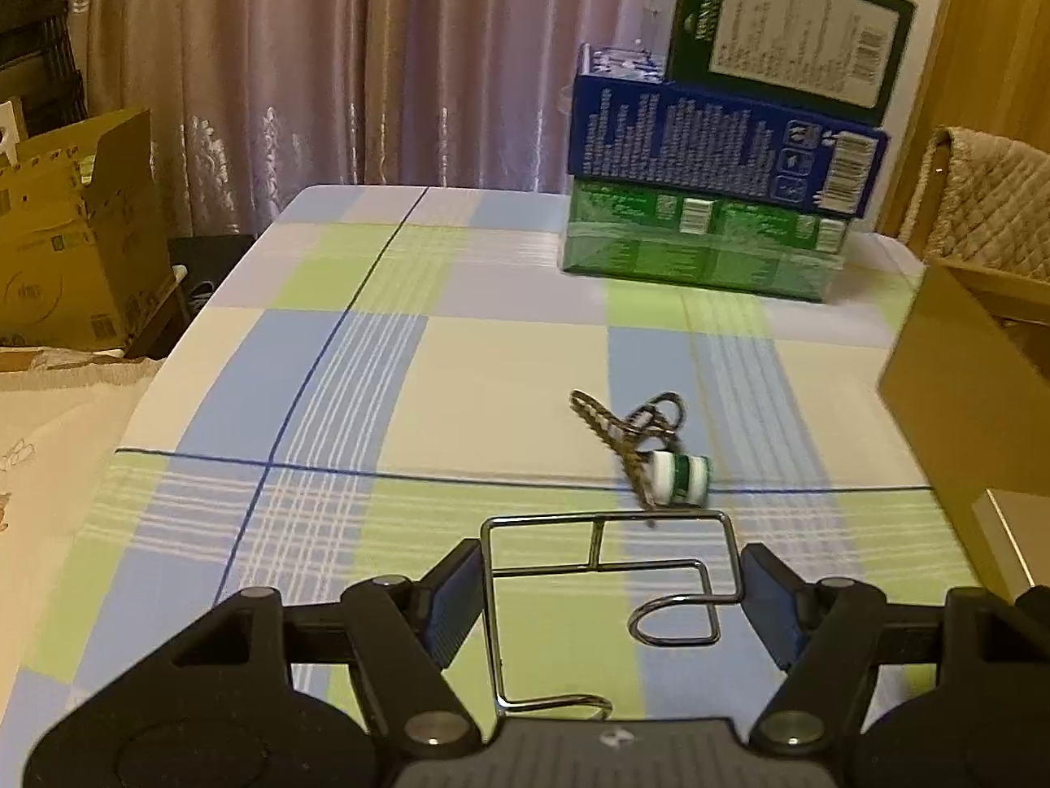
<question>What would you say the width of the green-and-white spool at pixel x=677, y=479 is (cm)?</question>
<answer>4 cm</answer>
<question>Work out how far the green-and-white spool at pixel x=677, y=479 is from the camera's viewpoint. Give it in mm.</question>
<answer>348 mm</answer>
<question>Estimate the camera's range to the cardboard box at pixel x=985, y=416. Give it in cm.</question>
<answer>34 cm</answer>
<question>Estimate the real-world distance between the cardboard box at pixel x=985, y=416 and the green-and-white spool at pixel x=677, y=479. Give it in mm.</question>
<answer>205 mm</answer>
